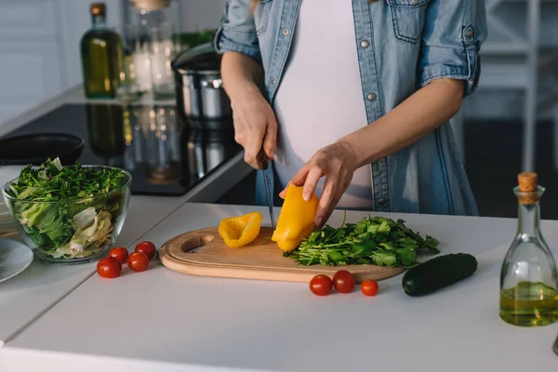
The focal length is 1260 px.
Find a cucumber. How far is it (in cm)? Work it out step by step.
Location: (438, 273)
Edges: (403, 286), (475, 259)
Apparent span = sqrt((475 - 403)**2 + (286 - 259)**2) = 77 px
True span ~ 12.4 cm
Distance = focal length * true span / apparent span = 1260 * 12.4 / 77 = 202.9 cm
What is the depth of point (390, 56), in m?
2.47
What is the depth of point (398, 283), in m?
2.06
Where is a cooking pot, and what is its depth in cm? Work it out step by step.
Location: (201, 88)
Edges: (191, 49), (212, 128)
Apparent span = sqrt((212 - 191)**2 + (128 - 49)**2) = 82 px
True span ~ 19.4 cm
Distance = focal length * true span / apparent span = 1260 * 19.4 / 82 = 298.1 cm
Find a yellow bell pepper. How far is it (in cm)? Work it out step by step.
Location: (295, 219)
Edges: (285, 251), (302, 187)
Apparent span = sqrt((302 - 285)**2 + (251 - 187)**2) = 66 px
True span ~ 11.2 cm
Distance = focal length * true span / apparent span = 1260 * 11.2 / 66 = 213.8 cm
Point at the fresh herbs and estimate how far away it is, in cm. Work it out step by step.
Location: (364, 245)
Edges: (284, 254), (436, 241)
Apparent span = sqrt((436 - 284)**2 + (254 - 241)**2) = 153 px
True span ~ 25.6 cm
Distance = focal length * true span / apparent span = 1260 * 25.6 / 153 = 210.8 cm
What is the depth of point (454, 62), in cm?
241.5
